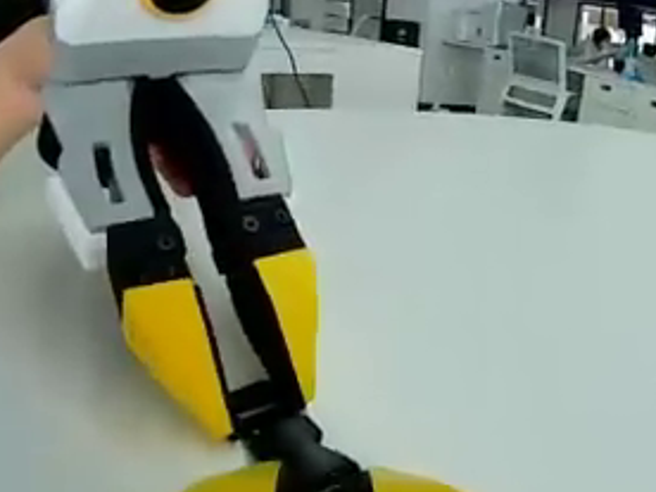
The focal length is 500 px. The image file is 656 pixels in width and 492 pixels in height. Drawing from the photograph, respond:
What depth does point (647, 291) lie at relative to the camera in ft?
0.73

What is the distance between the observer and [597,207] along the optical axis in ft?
1.09

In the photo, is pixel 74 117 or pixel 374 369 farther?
pixel 374 369

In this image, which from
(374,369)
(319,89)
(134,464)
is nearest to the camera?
(134,464)

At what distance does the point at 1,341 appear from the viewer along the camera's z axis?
6.48 inches

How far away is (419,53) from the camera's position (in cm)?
203.2

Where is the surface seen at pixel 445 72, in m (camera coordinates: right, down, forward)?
(1.096, -1.627, 4.400)

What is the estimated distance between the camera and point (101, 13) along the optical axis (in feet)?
0.40

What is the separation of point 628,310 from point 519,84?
10.806ft

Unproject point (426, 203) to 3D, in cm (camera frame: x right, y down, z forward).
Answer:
(6.4, -2.8, 31.8)

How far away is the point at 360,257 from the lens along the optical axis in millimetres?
244

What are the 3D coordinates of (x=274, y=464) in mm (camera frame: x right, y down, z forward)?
(-13, 52, 112)

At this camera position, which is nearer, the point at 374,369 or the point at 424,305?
the point at 374,369

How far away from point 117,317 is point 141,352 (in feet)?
0.20

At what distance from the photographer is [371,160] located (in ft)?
1.31

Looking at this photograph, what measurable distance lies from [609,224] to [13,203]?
1.339ft

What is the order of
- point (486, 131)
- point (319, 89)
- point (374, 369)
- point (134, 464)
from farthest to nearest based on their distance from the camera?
1. point (319, 89)
2. point (486, 131)
3. point (374, 369)
4. point (134, 464)

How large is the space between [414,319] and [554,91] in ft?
10.52

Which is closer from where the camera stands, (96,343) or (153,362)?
(153,362)

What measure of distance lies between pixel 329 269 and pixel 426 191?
134 mm

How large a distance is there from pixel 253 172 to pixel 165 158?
0.145 ft

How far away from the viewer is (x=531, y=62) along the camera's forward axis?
3.03 m

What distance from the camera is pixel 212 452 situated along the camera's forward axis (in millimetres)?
130
